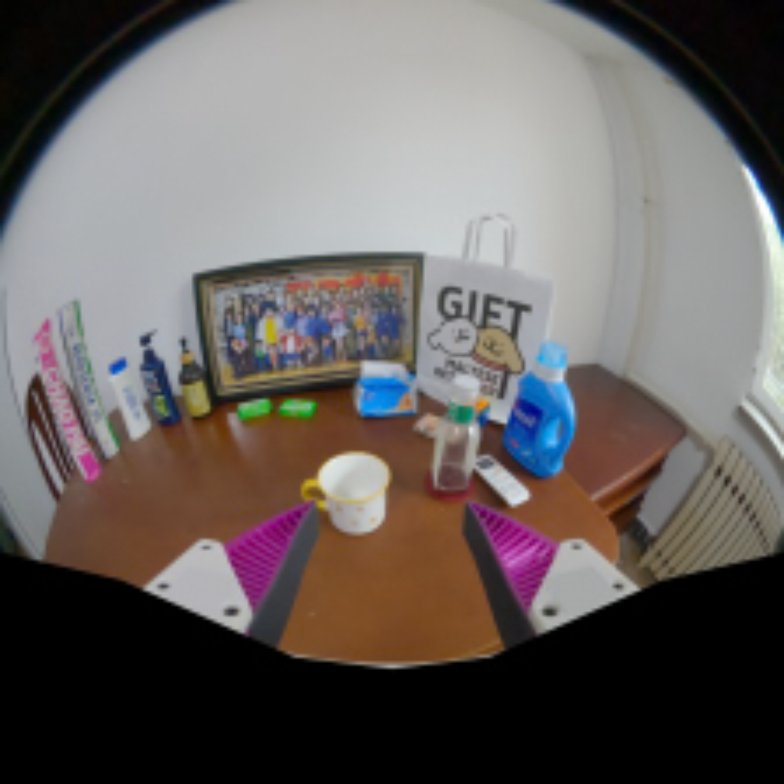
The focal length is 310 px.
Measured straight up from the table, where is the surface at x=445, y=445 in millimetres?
113
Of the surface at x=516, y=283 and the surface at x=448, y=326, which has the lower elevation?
surface at x=448, y=326
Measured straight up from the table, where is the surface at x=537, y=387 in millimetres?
165
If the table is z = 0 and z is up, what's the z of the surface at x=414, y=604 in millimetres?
0
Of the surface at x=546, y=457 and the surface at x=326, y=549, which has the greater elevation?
surface at x=546, y=457
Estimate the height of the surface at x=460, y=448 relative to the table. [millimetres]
112
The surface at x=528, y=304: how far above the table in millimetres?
281
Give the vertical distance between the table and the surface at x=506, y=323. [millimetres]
233
